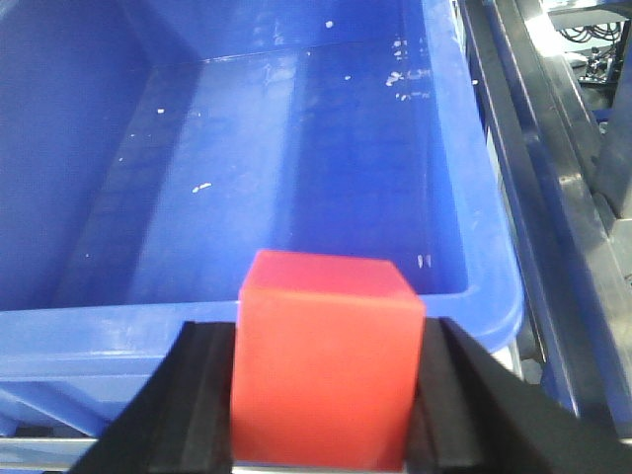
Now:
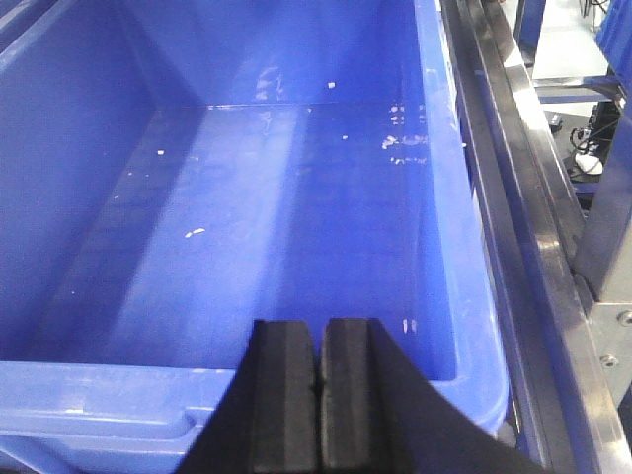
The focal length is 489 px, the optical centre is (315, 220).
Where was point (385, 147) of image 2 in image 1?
[390, 84]
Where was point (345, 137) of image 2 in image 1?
[347, 78]
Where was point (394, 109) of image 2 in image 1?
[397, 43]
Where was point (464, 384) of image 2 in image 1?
[476, 294]
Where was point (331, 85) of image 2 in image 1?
[329, 24]
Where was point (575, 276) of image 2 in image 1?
[595, 196]
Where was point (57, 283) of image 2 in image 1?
[71, 248]
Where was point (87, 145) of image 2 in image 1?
[85, 108]
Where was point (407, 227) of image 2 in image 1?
[417, 163]
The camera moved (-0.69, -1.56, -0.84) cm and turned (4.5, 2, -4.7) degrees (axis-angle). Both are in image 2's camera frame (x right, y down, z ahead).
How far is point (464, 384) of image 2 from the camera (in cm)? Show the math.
Same point in image 1: (476, 294)
Lens distortion: small
Without the rotation = (476, 294) rotated by (-4.5, -2, 4.7) degrees = (452, 345)
Shift in y = 345 - 384 = -39 px
Pixels from centre = 345 - 220 = 125 px
Depth = (focal length × move down - pixels from centre × move ahead) / shift = (489 × (-1.56) - 125 × (-0.84)) / (-39) = (-762.84 - (-105)) / (-39) = -657.84 / (-39) = 16.9 cm
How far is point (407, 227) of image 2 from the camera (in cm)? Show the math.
Same point in image 1: (417, 163)
Lens distortion: small
Without the rotation = (417, 163) rotated by (-4.5, -2, 4.7) degrees = (402, 210)
Shift in y = 210 - 227 = -17 px
Pixels from centre = 210 - 220 = -10 px
Depth = (focal length × move down - pixels from centre × move ahead) / shift = (489 × (-1.56) - (-10) × (-0.84)) / (-17) = (-762.84 - 8.4) / (-17) = -771.24 / (-17) = 45.4 cm
